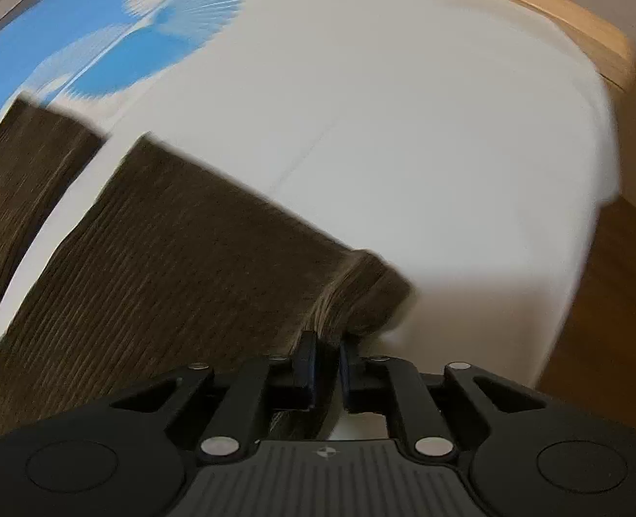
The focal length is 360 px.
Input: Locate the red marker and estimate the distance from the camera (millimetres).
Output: Not found
